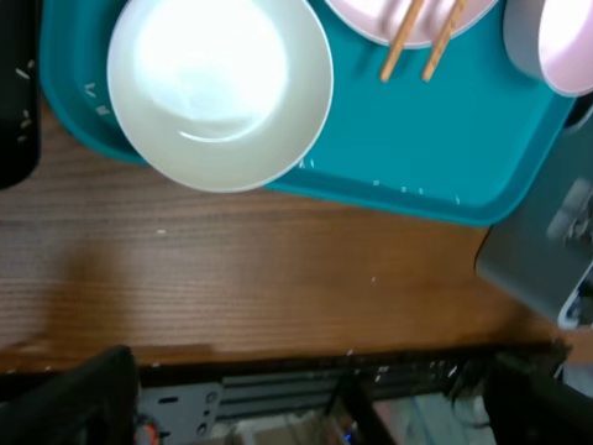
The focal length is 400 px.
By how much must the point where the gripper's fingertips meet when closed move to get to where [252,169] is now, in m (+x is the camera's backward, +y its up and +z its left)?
(-0.157, 0.067, 0.030)

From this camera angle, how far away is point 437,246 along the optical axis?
15.94 inches

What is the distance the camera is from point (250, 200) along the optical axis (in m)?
0.306

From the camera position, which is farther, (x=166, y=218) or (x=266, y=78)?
(x=166, y=218)

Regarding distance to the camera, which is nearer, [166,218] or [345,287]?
[166,218]

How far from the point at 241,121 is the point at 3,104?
0.432 feet

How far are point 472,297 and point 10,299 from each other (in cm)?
44.4

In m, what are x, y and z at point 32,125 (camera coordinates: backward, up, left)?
(-0.232, 0.055, 0.149)

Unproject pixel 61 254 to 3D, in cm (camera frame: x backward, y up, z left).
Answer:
(-27.4, -2.1, 15.8)

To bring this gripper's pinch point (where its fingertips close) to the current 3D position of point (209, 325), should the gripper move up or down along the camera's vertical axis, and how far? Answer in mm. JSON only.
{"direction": "down", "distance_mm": 54}

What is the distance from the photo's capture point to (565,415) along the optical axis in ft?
0.212

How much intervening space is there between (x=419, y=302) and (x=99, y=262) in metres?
0.316

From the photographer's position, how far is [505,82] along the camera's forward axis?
1.109 ft

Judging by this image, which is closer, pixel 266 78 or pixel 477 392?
pixel 266 78

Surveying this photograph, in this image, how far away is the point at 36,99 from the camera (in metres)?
0.225

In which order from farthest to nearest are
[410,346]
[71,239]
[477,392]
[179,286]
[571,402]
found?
[477,392] → [410,346] → [179,286] → [71,239] → [571,402]

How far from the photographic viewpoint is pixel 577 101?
1.176 ft

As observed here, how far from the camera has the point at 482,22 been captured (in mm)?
304

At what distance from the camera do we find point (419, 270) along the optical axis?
41.1 centimetres

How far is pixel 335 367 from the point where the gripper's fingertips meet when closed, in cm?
34.5

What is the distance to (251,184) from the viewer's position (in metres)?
0.245

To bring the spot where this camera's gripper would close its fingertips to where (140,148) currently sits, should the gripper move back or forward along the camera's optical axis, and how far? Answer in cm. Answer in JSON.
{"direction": "forward", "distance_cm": 11.9}

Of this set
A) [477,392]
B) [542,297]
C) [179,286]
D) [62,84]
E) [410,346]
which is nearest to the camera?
[62,84]

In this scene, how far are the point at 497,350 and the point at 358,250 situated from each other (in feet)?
0.974

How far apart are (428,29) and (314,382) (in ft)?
1.113

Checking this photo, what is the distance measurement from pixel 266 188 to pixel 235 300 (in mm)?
104

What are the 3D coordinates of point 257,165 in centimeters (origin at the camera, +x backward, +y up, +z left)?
(-25.5, 3.6, 2.4)
